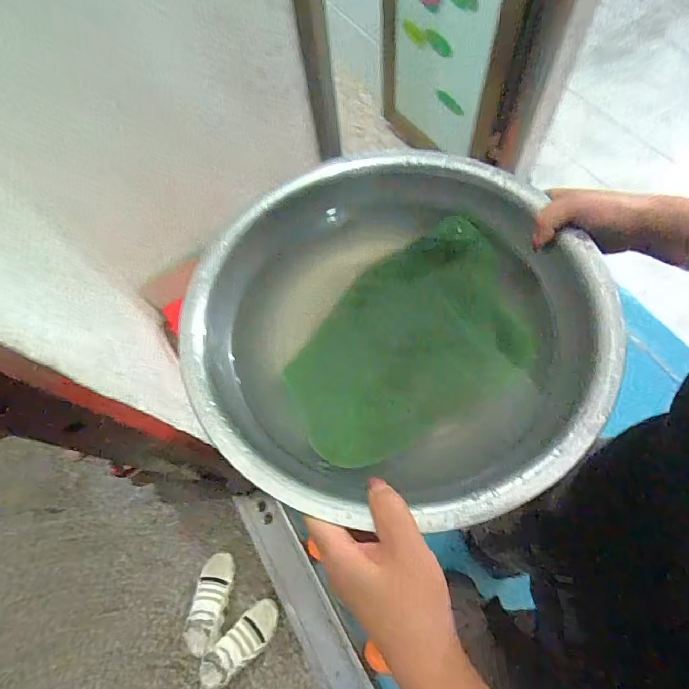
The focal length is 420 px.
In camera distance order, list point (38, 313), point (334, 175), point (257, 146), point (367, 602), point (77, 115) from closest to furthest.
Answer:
point (367, 602) < point (334, 175) < point (38, 313) < point (77, 115) < point (257, 146)

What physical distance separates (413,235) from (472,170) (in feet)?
0.277

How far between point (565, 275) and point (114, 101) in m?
0.792

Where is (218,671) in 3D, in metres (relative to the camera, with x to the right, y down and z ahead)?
(-0.313, 0.818, 1.072)

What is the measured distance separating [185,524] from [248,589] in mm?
271

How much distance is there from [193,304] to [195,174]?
0.663m

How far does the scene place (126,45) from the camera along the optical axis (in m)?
0.702

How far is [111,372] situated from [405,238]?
44.6 cm

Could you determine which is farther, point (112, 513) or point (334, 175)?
point (112, 513)

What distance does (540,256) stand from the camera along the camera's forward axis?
0.385 metres

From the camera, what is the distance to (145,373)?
69.7cm

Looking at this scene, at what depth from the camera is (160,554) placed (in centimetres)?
124.2

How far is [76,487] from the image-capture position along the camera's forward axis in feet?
4.548

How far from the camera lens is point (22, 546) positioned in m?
1.305

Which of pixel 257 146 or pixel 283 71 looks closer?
pixel 283 71

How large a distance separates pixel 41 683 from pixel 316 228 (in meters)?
1.486

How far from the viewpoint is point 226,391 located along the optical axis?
1.168 ft

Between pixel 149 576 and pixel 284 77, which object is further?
pixel 149 576

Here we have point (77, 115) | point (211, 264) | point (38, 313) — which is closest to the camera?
point (211, 264)

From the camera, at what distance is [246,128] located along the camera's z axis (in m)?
0.901

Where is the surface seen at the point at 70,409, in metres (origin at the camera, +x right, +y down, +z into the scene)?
(-0.312, 0.073, 0.487)

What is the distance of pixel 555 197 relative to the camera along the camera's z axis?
0.373 m

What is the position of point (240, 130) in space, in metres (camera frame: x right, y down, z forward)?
(-0.221, -0.459, 0.900)
